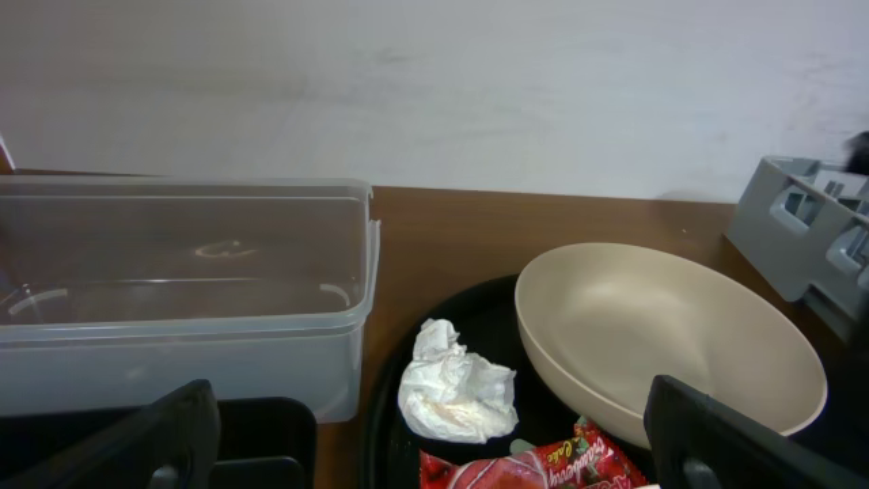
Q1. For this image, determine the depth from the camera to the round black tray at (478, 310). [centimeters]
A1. approximately 38.7 cm

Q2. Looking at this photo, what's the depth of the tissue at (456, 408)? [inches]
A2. approximately 11.3 in

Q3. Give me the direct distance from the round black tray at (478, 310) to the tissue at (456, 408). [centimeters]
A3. approximately 11.3 cm

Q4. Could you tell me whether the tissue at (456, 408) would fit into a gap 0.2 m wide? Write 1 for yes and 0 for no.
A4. 1

